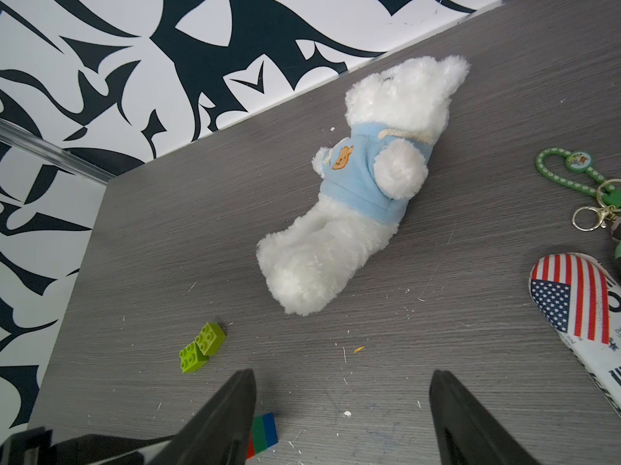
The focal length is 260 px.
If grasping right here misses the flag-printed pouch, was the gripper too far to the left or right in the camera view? left
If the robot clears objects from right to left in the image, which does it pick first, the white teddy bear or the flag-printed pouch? the flag-printed pouch
